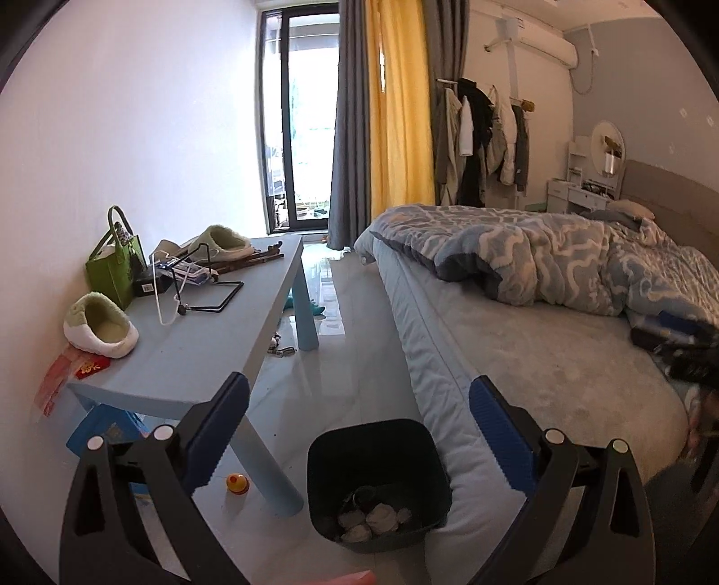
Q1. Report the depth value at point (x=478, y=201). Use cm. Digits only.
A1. 191.3

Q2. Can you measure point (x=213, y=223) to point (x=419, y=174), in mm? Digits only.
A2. 1477

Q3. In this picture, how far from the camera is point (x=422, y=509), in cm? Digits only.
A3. 46.8

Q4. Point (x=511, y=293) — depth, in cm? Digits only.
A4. 49.1

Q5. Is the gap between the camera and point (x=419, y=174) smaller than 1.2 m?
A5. no

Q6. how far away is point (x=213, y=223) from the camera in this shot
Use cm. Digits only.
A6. 130.4

